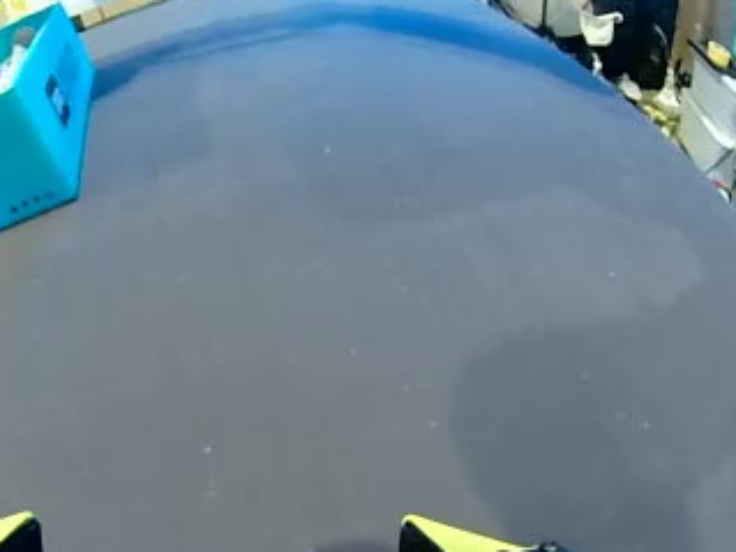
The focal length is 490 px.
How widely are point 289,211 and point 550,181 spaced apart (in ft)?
0.77

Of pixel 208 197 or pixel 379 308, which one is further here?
pixel 208 197

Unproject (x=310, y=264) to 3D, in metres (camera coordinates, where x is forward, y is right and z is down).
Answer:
(0.349, -0.041, -0.008)

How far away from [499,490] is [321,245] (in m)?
0.21

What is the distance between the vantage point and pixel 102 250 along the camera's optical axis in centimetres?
36.6

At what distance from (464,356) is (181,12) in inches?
32.60

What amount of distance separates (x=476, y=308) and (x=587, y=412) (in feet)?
0.33

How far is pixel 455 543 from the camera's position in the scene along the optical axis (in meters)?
0.09

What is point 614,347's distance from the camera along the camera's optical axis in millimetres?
304

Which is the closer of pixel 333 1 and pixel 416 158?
pixel 416 158

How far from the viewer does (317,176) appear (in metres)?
0.42

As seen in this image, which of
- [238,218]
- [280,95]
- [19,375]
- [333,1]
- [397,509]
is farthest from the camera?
[333,1]

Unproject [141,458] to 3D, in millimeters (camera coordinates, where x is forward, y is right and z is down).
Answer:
(250, -130, 108)

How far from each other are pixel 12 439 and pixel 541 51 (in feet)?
2.42

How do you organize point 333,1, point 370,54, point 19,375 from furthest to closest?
point 333,1 → point 370,54 → point 19,375

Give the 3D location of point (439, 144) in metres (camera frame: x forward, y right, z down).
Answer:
(0.446, 0.072, -0.122)

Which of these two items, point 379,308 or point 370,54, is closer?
point 379,308

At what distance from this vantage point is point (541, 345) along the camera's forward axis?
0.30 metres

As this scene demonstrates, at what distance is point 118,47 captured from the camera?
2.285 feet

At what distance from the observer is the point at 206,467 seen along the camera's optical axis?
0.816ft

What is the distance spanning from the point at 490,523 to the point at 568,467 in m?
0.06

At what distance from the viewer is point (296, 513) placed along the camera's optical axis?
234mm

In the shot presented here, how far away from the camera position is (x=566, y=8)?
1694 millimetres
